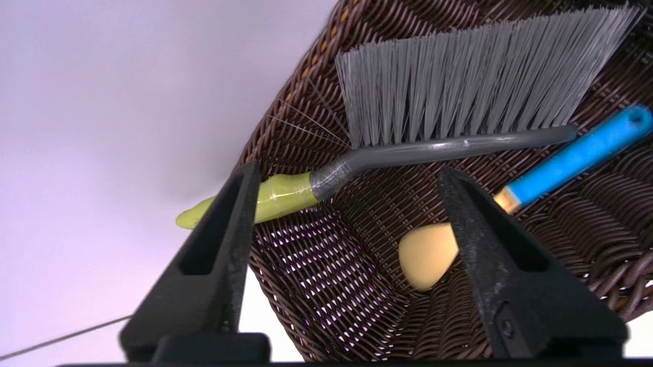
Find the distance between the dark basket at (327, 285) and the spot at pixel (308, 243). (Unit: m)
Roughly 0.038 metres

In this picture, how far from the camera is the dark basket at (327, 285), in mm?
Roughly 264 millimetres

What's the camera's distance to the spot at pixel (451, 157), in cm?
Roughly 19.5 centimetres

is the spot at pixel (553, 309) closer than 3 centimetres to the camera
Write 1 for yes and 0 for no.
0

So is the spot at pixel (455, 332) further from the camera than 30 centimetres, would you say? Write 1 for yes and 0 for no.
0

